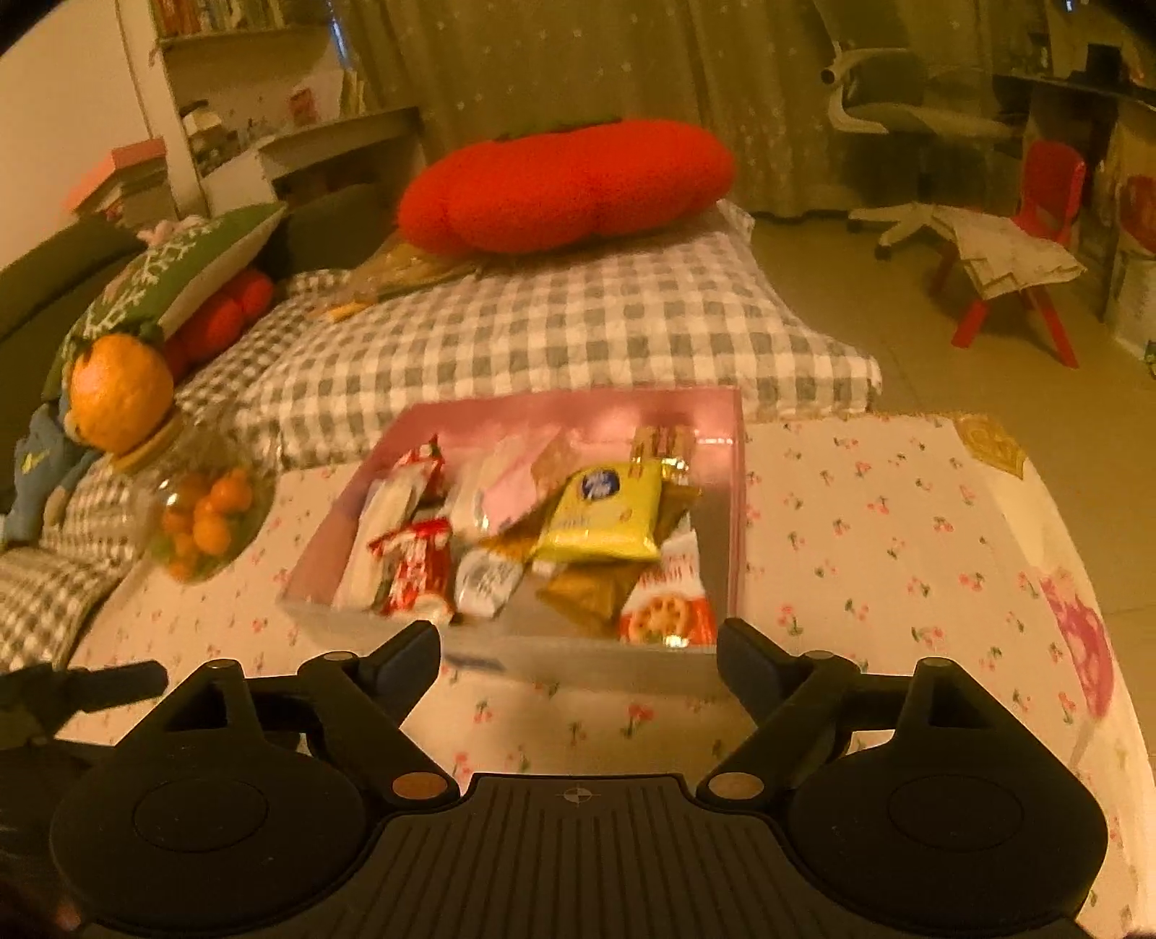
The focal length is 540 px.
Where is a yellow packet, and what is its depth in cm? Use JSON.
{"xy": [607, 506], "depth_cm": 27.1}
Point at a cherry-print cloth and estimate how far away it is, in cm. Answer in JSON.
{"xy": [901, 539], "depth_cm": 27.7}
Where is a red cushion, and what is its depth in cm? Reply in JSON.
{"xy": [543, 191], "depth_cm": 42.5}
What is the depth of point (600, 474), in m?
0.30
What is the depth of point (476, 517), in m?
0.31
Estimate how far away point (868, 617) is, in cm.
24.8
